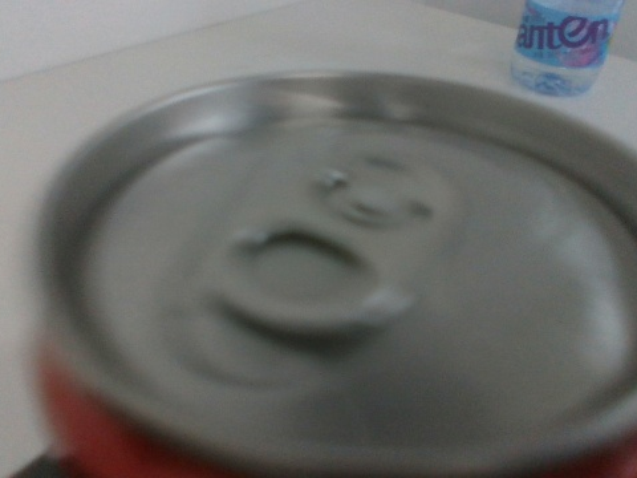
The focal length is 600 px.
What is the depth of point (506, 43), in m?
0.539
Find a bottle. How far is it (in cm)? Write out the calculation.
Pixel: (567, 27)
Opposite edges: (519, 32), (607, 52)
Apparent size = √((607 − 519)² + (52 − 32)²) = 90 px
Real size ≈ 6.1 cm
Depth = focal length × real size / apparent size = 600 × 6.1 / 90 = 40.7 cm
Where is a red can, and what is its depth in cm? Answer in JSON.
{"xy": [417, 227], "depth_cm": 26.0}
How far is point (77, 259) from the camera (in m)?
0.242
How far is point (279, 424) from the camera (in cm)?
18.4
